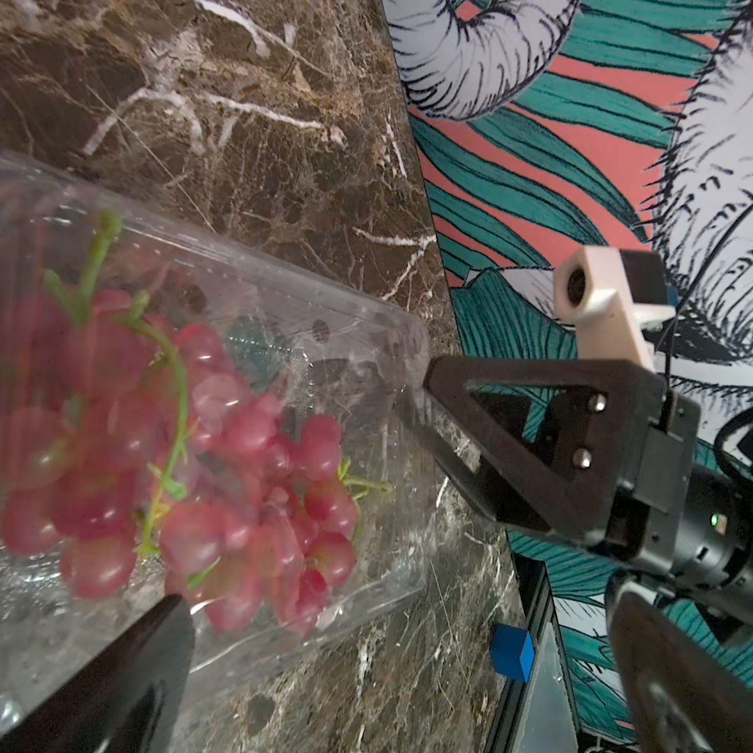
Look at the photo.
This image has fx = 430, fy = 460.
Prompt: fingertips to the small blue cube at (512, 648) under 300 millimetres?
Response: no

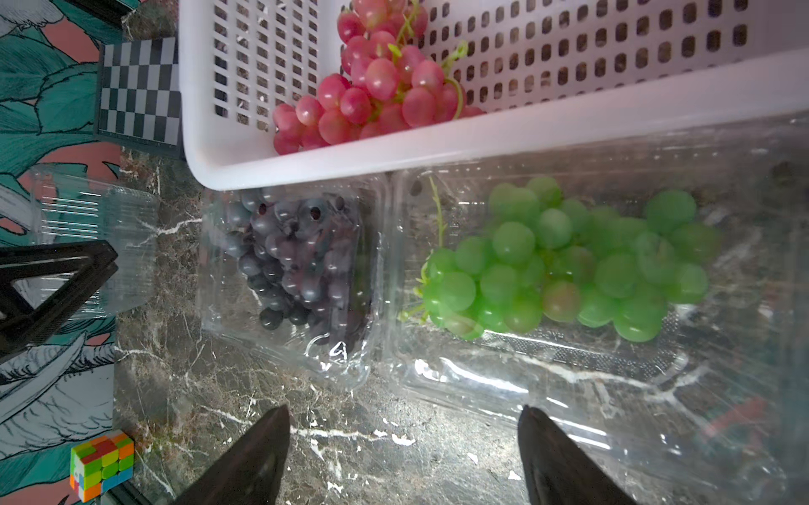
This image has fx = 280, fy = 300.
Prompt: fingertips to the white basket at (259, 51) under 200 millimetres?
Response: no

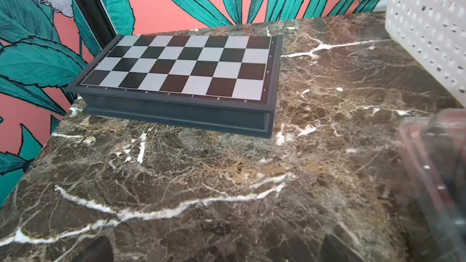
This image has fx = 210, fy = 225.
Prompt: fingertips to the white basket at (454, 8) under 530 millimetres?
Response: yes

